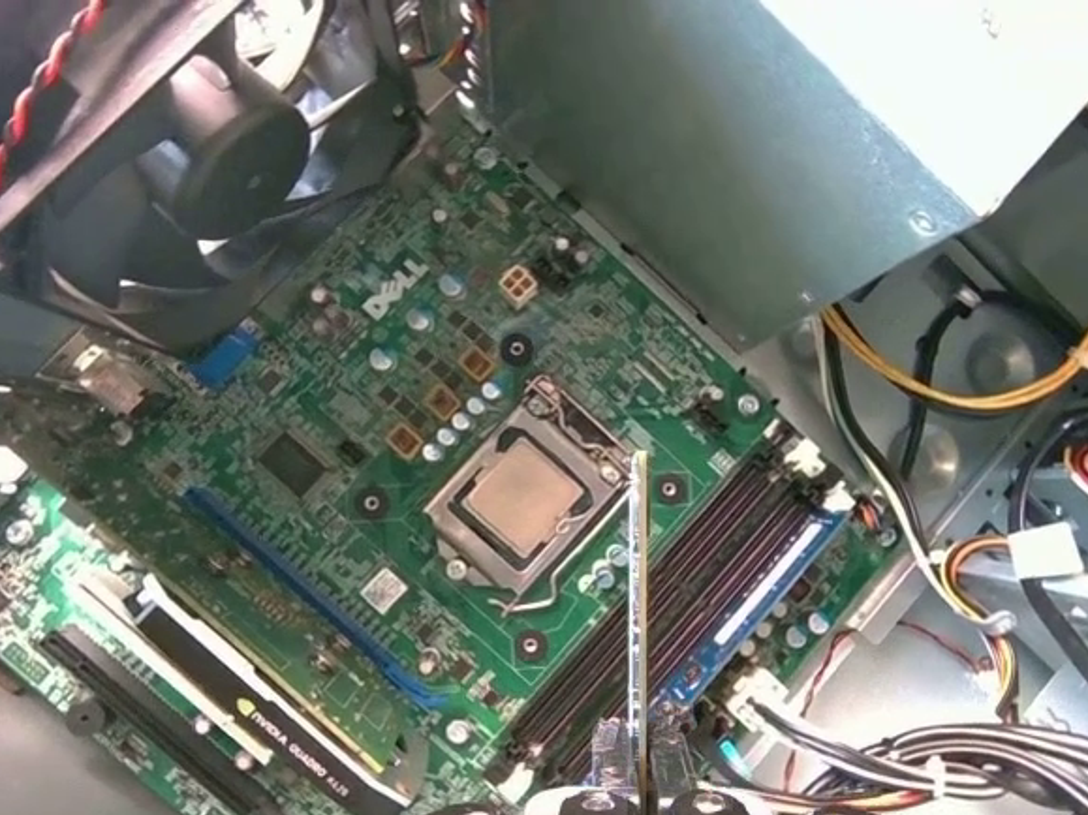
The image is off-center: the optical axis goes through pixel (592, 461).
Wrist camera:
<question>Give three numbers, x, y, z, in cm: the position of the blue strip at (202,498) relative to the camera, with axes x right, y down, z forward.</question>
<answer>-13.0, 1.3, 24.6</answer>
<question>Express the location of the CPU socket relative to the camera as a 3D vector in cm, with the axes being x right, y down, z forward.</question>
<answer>-2.5, 1.6, 26.3</answer>
